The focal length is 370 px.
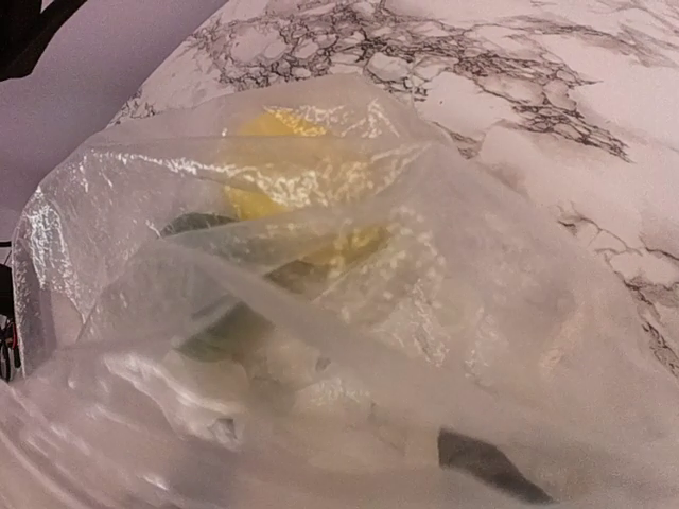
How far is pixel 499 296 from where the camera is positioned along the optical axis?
0.427 feet

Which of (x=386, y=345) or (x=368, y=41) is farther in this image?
(x=368, y=41)

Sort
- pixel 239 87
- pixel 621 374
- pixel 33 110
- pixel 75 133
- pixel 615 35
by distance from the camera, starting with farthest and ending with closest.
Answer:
1. pixel 75 133
2. pixel 33 110
3. pixel 239 87
4. pixel 615 35
5. pixel 621 374

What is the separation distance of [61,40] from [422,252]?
23.18 inches

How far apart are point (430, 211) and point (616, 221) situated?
0.290 ft

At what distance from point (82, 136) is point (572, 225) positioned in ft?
2.120

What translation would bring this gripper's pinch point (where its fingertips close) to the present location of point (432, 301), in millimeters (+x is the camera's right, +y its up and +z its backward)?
(38, 32, -45)

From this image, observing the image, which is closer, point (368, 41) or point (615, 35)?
point (615, 35)

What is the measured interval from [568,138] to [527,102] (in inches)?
1.29

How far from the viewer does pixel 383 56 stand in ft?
0.771

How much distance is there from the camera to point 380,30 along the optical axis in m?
0.251

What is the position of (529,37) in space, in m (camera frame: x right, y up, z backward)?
(0.131, 0.140, -0.187)

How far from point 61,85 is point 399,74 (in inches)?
20.52

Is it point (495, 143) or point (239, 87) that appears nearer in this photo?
point (495, 143)

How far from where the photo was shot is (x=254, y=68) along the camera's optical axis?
306 mm

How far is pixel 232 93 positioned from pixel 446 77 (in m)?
0.182

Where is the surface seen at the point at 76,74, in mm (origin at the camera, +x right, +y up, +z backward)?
(-392, 273, -424)

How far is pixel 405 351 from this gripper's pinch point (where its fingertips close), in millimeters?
52

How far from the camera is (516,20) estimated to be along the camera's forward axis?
198 millimetres

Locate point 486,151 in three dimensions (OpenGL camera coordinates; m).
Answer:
(0.079, 0.051, -0.171)

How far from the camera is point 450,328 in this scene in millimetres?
132

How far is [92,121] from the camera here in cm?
47.7

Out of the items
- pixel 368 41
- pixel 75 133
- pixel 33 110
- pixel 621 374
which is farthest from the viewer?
pixel 75 133

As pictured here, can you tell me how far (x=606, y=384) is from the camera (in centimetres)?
9.5

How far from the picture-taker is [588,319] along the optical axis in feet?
0.368

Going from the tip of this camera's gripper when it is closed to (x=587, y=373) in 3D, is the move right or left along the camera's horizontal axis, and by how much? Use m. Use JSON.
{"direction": "right", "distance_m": 0.088}
